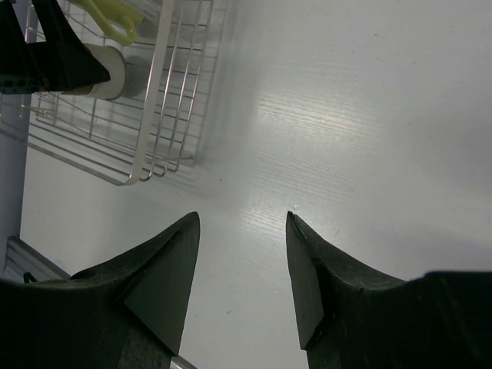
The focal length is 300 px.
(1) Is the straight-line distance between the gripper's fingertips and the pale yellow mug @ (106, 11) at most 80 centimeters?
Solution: yes
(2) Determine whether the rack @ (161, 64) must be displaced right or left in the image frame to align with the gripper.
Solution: right
